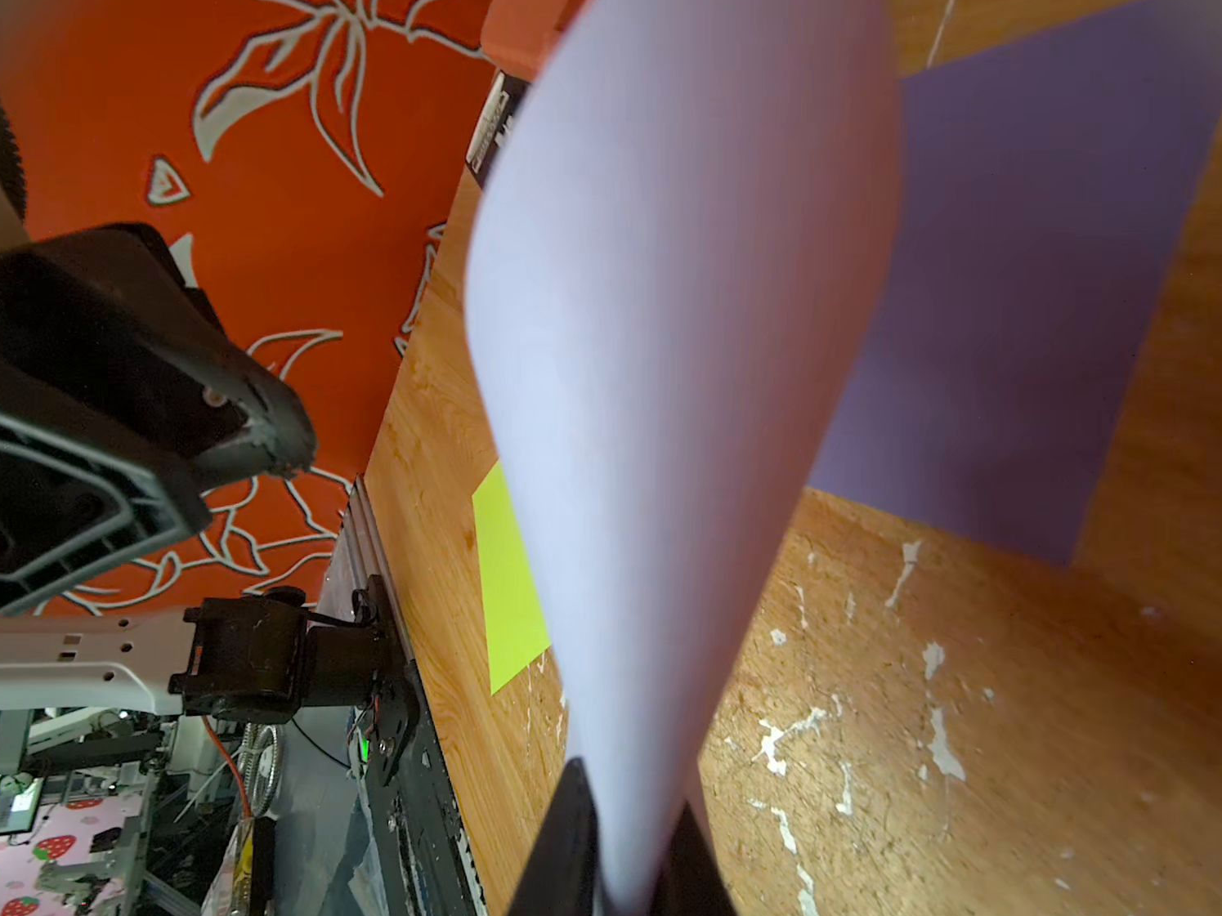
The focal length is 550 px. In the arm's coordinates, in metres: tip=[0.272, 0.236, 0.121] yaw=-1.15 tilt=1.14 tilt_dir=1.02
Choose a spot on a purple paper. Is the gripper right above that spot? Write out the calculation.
Purple paper: pixel (1058, 132)
Going straight down, the gripper lands at: (908, 757)
Offset right in the picture ≈ 0.076 m
Offset up in the picture ≈ 0.159 m
Picture right, in the arm's axes = (cos(yaw), sin(yaw)) = (cos(-1.15), sin(-1.15)) = (0.408, -0.913)
Picture up, in the arm's axes = (-sin(yaw), cos(yaw)) = (0.913, 0.408)
Move = offset right × picture right + offset up × picture up = 0.076 × (0.408, -0.913) + 0.159 × (0.913, 0.408) = (0.176, -0.005) m
Target = tip + move = (0.272, 0.236) + (0.176, -0.005) = (0.448, 0.231) m
Length of the move = √(0.176² + (-0.005)²) = 0.176 m
Lined up (within 0.02 m)? 0.176 ≥ 0.02, so no
